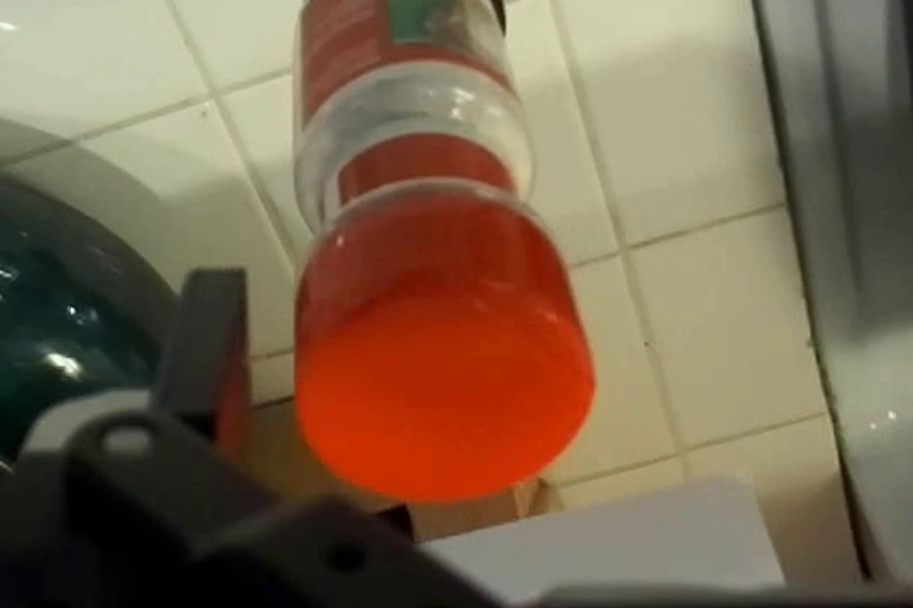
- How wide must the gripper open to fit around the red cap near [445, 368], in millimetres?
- Just about 42 millimetres.
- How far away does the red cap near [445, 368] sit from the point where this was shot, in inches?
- Close to 7.3 inches.
